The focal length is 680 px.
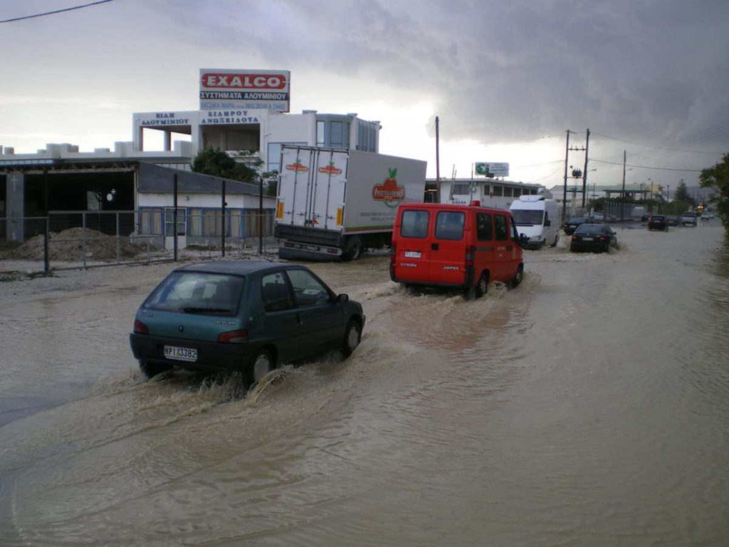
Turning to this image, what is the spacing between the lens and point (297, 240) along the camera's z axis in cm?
2327

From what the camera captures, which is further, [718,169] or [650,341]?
[718,169]

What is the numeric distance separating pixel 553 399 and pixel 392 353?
103 inches

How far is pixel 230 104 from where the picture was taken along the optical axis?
2217 inches

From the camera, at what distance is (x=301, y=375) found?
310 inches

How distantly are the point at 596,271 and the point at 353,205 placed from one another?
854cm

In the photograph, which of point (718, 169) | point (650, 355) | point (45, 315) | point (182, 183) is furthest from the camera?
point (718, 169)

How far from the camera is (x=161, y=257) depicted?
2380 centimetres

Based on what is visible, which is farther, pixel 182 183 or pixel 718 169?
pixel 718 169

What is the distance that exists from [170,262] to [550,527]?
1940 centimetres

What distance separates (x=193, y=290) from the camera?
7.12 m

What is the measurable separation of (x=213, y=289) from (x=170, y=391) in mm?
1199

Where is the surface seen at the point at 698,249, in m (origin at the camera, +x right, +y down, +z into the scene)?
(18.47, -1.32, 37.59)

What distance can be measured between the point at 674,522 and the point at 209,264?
16.8 ft

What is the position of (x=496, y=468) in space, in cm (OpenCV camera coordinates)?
(106, 156, 546)

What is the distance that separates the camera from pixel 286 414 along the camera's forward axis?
6.59 m

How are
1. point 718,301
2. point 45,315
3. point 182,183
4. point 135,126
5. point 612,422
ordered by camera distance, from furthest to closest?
point 135,126 → point 182,183 → point 718,301 → point 45,315 → point 612,422

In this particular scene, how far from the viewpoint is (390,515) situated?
460cm

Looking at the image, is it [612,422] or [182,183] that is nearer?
[612,422]

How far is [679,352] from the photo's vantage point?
10.3 metres

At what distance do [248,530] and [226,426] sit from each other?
194 cm

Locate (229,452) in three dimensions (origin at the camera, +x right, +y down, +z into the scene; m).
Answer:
(-1.11, 1.47, 5.61)

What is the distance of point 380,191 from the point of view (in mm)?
25359
